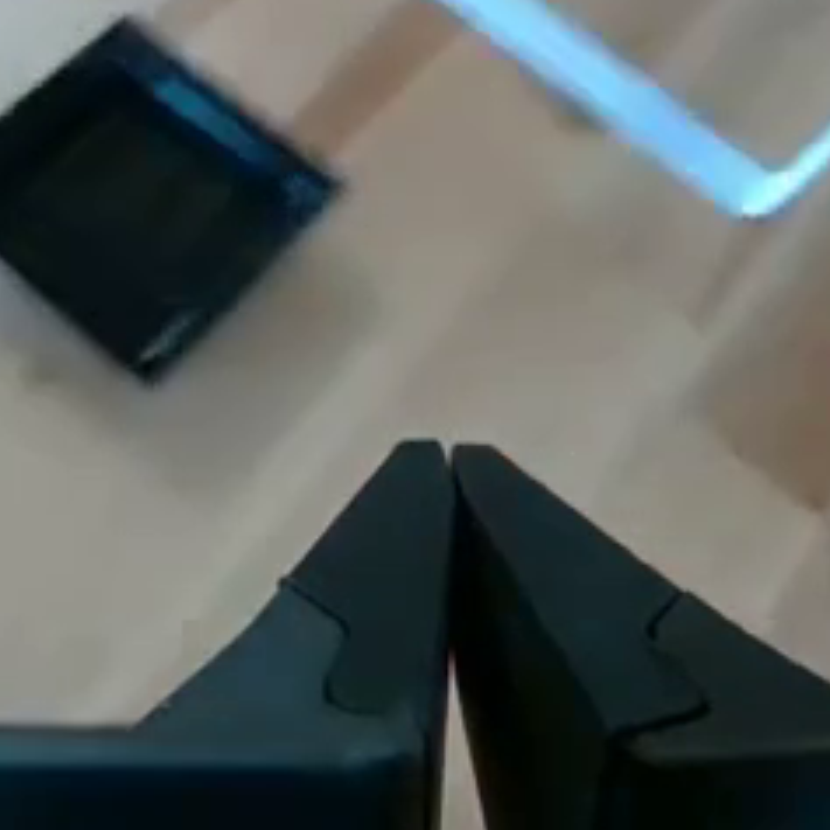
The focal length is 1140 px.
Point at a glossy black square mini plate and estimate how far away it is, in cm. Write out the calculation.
Location: (127, 190)
Endpoints: (24, 99), (246, 288)
Size in pixels = √((246 - 24)² + (288 - 99)²) = 292 px
Real size ≈ 5.8 cm
Distance = focal length · real size / size in pixels = 1140 · 5.8 / 292 = 22.6 cm
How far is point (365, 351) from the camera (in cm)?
23.7
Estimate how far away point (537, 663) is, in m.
0.072
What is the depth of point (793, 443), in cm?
24.9
